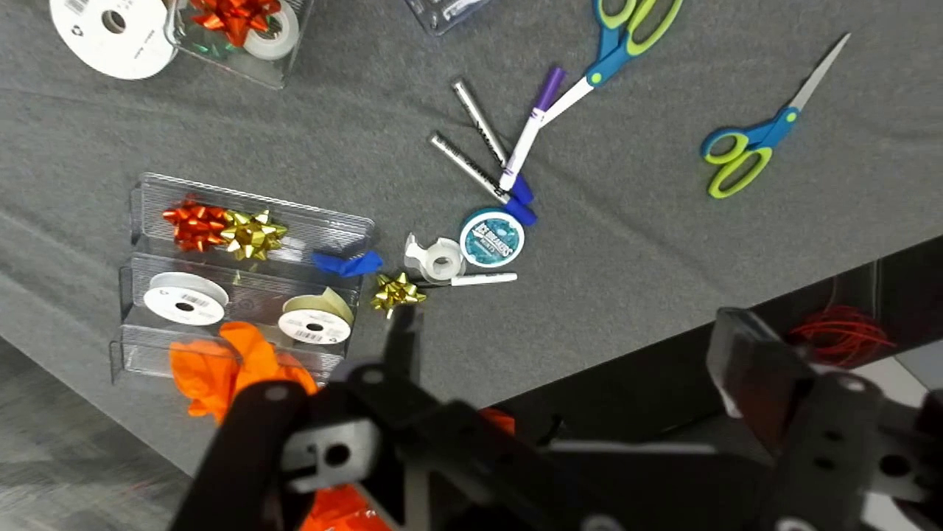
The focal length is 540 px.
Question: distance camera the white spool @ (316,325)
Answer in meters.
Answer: 0.627 m

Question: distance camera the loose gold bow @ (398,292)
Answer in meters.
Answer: 0.682 m

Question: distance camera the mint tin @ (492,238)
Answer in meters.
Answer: 0.651 m

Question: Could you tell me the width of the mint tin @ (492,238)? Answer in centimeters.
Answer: 7.8 cm

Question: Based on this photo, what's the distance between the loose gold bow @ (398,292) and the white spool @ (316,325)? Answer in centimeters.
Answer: 10.9 cm

